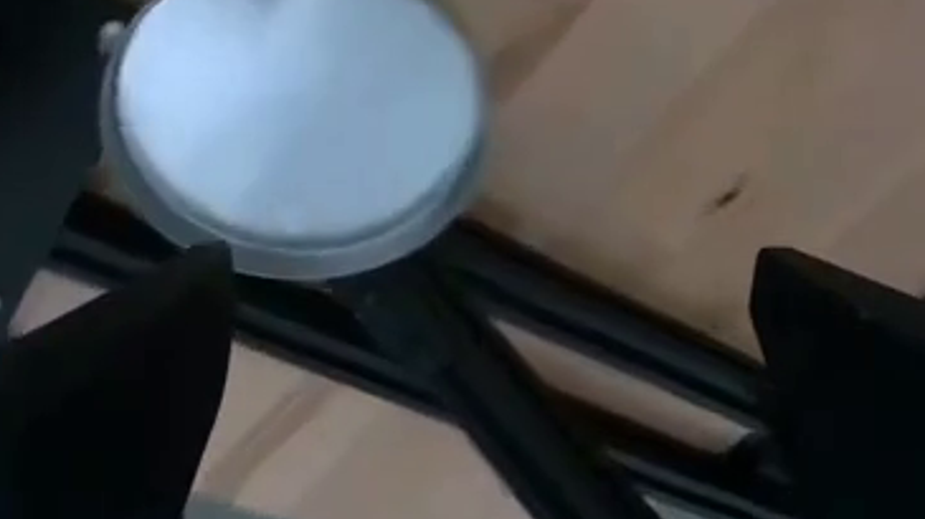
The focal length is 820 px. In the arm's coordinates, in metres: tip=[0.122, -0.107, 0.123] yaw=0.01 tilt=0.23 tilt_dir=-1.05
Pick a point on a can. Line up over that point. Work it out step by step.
Can: pixel (297, 112)
Spot straight below the gripper: (461, 118)
Offset right in the image ~ -0.029 m
Offset up in the image ~ 0.000 m
Image right, in the arm's axes = (cos(yaw), sin(yaw)) = (cos(0.01), sin(0.01)) = (1.000, 0.010)
Image up, in the arm's axes = (-sin(yaw), cos(yaw)) = (-0.010, 1.000)
Move = offset right * image right + offset up * image up = -0.029 * (1.000, 0.010) + 0.000 * (-0.010, 1.000) = (-0.029, 0.000) m
Goal = tip + move = (0.122, -0.107) + (-0.029, 0.000) = (0.093, -0.107) m
Distance to move = sqrt((-0.029)**2 + 0.000**2) = 0.029 m
Lined up before the move (within 0.02 m)? 0.029 >= 0.02, so no
